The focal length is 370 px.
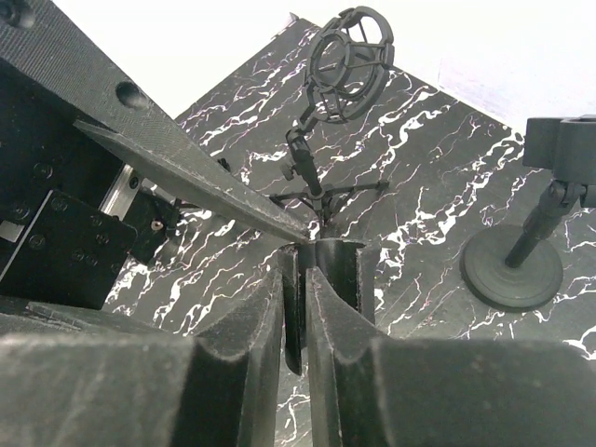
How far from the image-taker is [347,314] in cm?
9.5

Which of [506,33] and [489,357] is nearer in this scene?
[489,357]

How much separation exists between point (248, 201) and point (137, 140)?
1.62 inches

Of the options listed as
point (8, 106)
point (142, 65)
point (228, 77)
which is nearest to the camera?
point (8, 106)

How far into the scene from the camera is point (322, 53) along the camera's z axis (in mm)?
335

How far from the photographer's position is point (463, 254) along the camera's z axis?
18.10 inches

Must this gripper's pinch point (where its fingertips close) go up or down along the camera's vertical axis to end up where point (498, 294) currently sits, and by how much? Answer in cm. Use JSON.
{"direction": "down", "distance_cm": 5.9}

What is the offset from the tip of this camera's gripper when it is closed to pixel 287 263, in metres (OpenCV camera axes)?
(-0.003, -0.006, -0.007)

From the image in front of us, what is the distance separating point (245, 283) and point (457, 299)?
28.4 centimetres

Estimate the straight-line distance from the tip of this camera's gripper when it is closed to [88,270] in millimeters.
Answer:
85

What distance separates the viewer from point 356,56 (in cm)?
30.2

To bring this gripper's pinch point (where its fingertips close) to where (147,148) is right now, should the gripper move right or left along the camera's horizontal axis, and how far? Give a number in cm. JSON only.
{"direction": "left", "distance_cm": 4.7}

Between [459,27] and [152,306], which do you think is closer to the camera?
[459,27]

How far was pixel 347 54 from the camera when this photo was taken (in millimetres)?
295

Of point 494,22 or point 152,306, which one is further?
point 152,306

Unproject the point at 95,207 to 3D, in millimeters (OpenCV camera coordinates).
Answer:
(-83, -8, 148)

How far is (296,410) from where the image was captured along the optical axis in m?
0.44

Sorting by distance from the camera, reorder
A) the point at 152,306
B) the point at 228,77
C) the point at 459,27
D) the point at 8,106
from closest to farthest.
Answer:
the point at 8,106 < the point at 459,27 < the point at 152,306 < the point at 228,77

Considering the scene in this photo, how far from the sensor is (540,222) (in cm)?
32.5

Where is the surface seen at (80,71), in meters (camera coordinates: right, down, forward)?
(-0.062, -0.045, 0.103)

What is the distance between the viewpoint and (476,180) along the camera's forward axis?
0.51 metres

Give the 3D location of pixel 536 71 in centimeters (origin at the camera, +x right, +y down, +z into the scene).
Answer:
(29.6, -19.4, 44.9)

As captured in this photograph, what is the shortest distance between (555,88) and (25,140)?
540 millimetres

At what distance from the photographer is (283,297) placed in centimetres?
13.1

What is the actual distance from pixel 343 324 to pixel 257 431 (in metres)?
0.03

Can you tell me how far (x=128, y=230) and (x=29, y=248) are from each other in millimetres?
43

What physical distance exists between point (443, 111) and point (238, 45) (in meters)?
0.46
